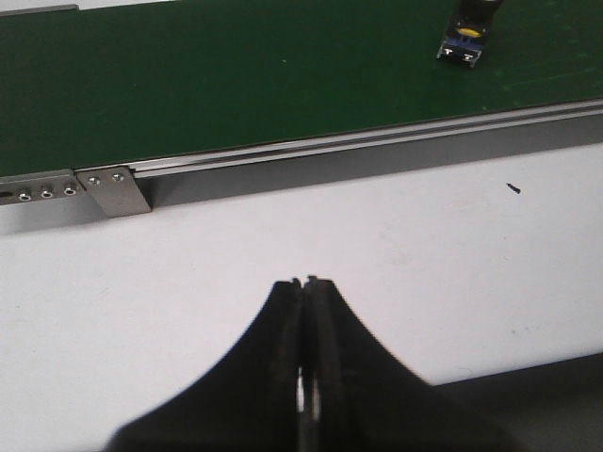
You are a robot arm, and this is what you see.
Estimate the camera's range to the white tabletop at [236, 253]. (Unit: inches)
Maybe 14 inches.
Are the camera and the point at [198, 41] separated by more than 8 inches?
Yep
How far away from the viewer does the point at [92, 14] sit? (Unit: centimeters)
Somewhere near 37 centimeters.
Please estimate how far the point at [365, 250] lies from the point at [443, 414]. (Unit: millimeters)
Just about 305 millimeters.
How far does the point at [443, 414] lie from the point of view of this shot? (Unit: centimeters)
6 centimeters.
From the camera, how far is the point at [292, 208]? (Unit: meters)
Roughly 0.38 meters from the viewpoint.
